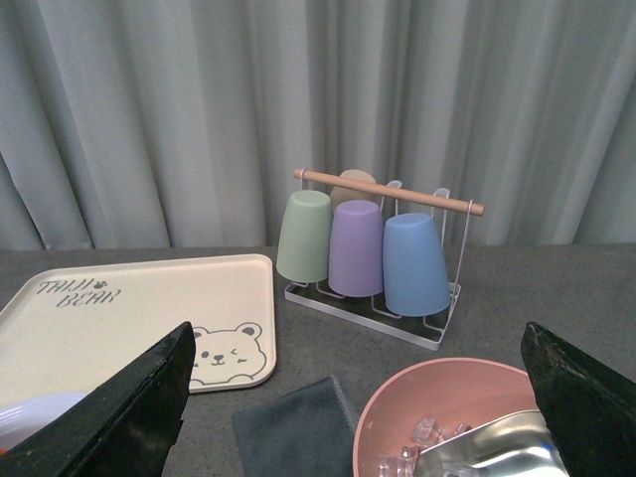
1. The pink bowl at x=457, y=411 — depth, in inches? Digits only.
14.1
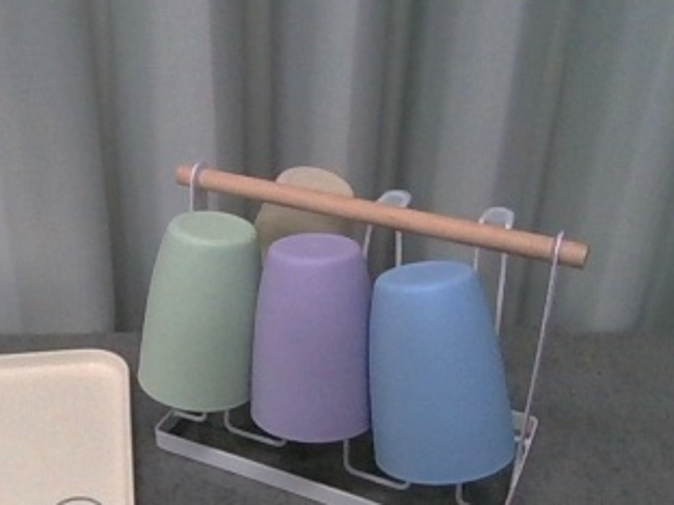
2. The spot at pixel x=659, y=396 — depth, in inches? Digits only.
25.7
